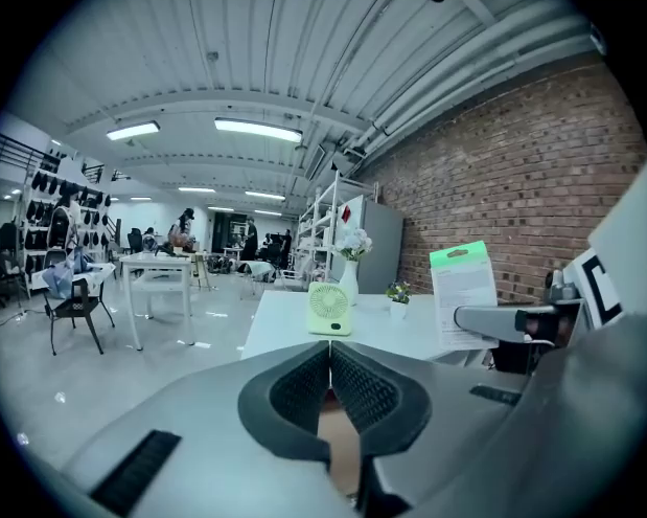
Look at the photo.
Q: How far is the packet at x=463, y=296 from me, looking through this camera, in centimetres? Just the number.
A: 14.4
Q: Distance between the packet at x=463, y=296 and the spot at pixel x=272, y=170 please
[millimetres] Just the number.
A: 3909
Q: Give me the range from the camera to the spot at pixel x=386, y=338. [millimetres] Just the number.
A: 419
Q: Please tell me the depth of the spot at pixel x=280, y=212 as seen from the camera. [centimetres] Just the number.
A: 416.7
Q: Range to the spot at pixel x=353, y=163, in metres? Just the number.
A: 2.387
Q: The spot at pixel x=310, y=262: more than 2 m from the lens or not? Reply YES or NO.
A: YES
